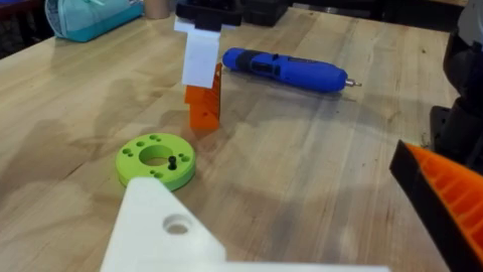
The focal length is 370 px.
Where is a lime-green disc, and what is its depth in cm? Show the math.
Location: (143, 156)
Opposite edges: (117, 155), (194, 165)
Apparent size = √((194 - 117)² + (165 - 155)²) = 78 px
Actual size ≈ 8.8 cm
Depth = focal length · actual size / apparent size = 370 · 8.8 / 78 = 41.7 cm
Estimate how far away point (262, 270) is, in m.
0.09
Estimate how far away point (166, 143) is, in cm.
43.4
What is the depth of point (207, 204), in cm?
38.4
